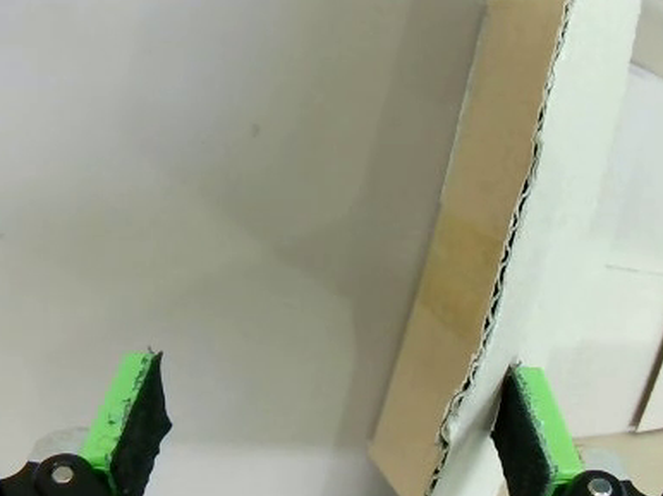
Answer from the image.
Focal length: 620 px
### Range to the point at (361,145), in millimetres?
roughly 286 mm

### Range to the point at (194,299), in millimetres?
roughly 277 mm

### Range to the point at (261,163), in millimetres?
roughly 272 mm

